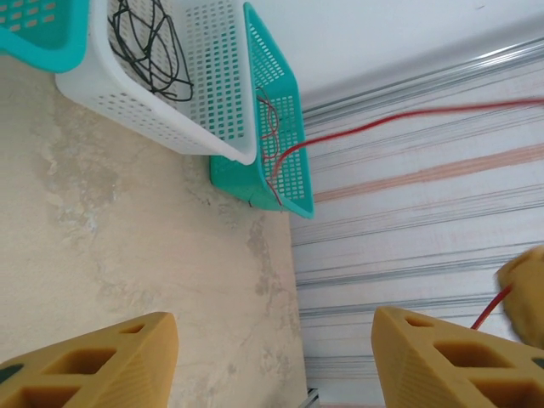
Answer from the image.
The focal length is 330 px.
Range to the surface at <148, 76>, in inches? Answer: The camera is separated from the surface at <148, 76> by 17.1 in.
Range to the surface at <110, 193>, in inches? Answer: The camera is separated from the surface at <110, 193> by 13.9 in.
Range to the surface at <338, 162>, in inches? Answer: The camera is separated from the surface at <338, 162> by 35.9 in.
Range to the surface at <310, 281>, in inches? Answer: The camera is separated from the surface at <310, 281> by 34.2 in.
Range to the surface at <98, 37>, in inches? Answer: The camera is separated from the surface at <98, 37> by 9.3 in.
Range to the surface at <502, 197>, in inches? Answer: The camera is separated from the surface at <502, 197> by 29.0 in.
